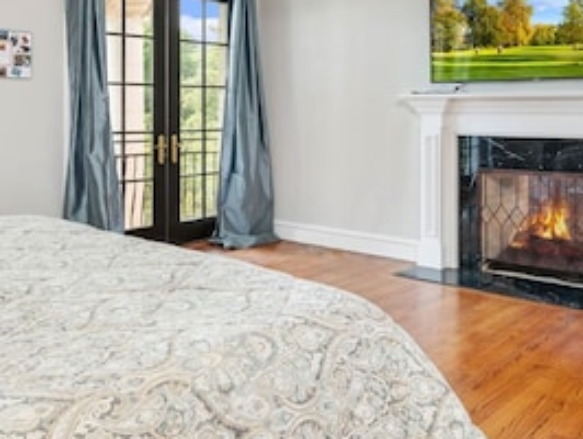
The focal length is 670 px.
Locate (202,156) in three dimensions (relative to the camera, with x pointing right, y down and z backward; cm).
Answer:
(-77, -56, -580)

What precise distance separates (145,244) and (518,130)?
3.07 m

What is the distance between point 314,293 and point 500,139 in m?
3.29

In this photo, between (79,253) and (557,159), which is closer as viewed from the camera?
(79,253)

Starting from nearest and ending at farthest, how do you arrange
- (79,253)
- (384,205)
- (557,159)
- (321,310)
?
(321,310) → (79,253) → (557,159) → (384,205)

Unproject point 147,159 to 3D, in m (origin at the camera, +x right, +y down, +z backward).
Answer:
(-1.15, -0.50, -5.35)

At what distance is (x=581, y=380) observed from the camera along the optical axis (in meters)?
3.17

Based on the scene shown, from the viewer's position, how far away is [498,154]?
15.6 ft

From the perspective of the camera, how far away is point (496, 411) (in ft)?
9.46

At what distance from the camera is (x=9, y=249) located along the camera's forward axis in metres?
2.32

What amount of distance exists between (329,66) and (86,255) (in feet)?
12.3

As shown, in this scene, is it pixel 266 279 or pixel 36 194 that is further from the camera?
pixel 36 194

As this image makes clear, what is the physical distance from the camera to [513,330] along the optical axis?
12.6ft

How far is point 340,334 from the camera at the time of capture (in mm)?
1657

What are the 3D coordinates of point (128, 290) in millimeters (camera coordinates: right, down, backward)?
(-438, 178, -1860)

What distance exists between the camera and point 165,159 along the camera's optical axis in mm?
5439

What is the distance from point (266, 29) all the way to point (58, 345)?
489 centimetres

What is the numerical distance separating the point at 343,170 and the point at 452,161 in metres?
1.02

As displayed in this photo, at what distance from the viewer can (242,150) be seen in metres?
5.74

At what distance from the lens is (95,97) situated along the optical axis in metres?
4.54

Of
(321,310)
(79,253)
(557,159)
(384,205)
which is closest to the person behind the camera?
(321,310)

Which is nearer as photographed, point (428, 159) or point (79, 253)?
point (79, 253)

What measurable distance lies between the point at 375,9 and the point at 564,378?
317 centimetres
